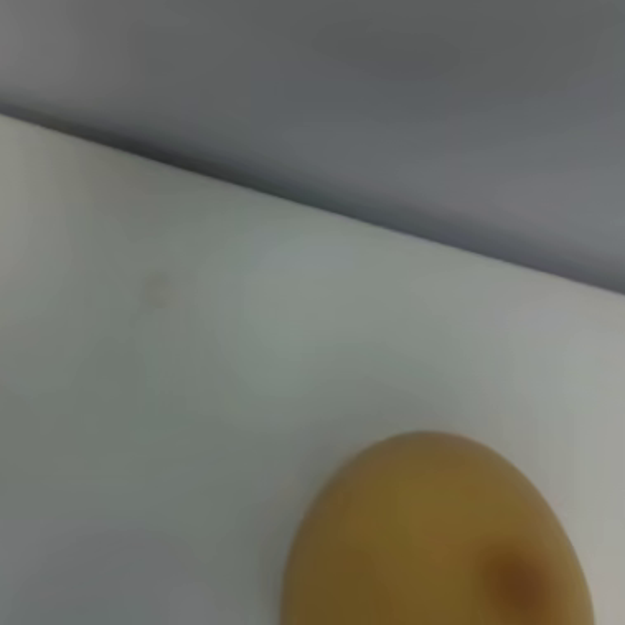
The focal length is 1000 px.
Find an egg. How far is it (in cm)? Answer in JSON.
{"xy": [439, 622], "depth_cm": 17.0}
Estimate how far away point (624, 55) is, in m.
0.183
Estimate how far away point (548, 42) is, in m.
0.187
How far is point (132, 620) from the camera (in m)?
0.239
